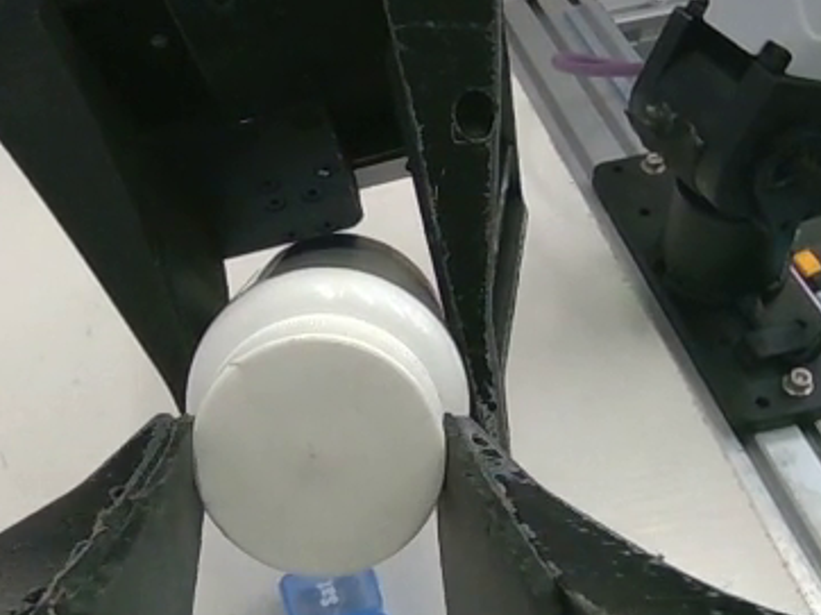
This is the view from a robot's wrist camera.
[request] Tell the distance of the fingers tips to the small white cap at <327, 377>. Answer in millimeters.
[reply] about 21 mm
